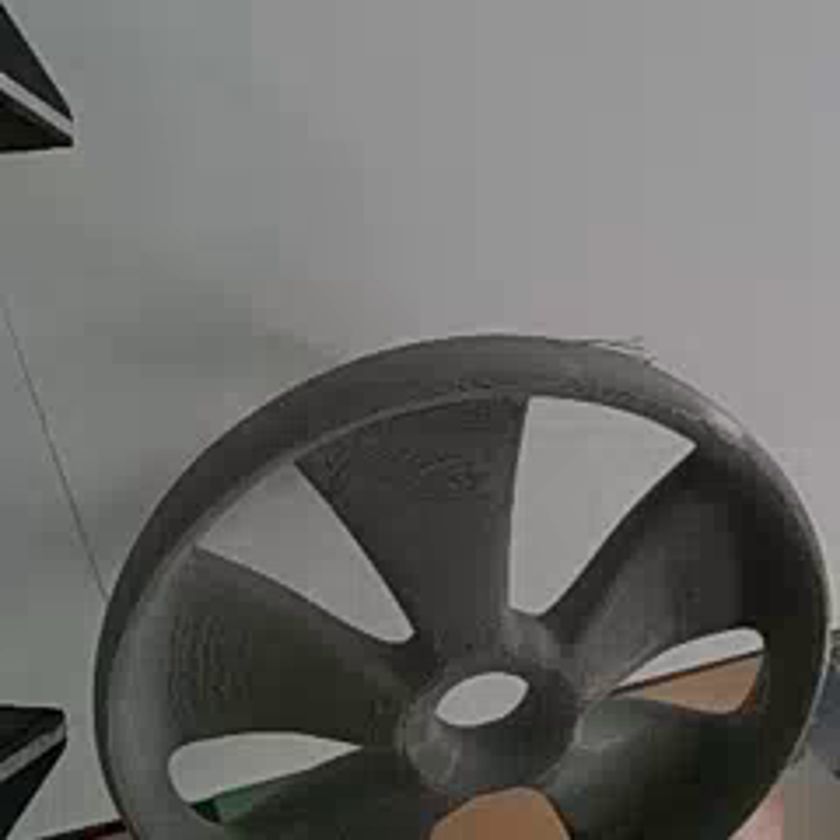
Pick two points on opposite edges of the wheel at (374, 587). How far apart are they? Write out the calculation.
Real span ≈ 26.4 cm
Edge pixels: (117, 587), (824, 587)
Span in the image = 824 − 117 = 707 px
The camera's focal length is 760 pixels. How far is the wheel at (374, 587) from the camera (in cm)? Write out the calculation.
Depth = focal length × real span / span in the image = 760 × 26.4 / 707 = 28.4 cm
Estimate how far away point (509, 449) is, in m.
0.27
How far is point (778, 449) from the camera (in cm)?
59.1
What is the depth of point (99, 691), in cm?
26.4
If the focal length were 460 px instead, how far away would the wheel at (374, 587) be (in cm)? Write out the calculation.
Depth = focal length × real span / span in the image = 460 × 26.4 / 707 = 17.2 cm
